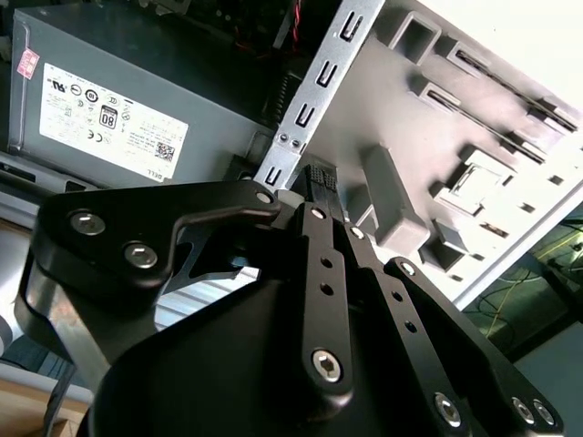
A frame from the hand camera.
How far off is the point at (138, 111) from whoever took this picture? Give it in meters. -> Approx. 0.196 meters.
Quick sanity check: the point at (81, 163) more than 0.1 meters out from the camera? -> Yes.
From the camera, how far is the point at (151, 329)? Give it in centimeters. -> Approx. 7.2 centimeters.
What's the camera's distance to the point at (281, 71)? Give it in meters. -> Approx. 0.314 meters.
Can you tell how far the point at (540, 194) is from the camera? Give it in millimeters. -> Approx. 393 millimeters.
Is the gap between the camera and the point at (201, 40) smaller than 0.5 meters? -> Yes.
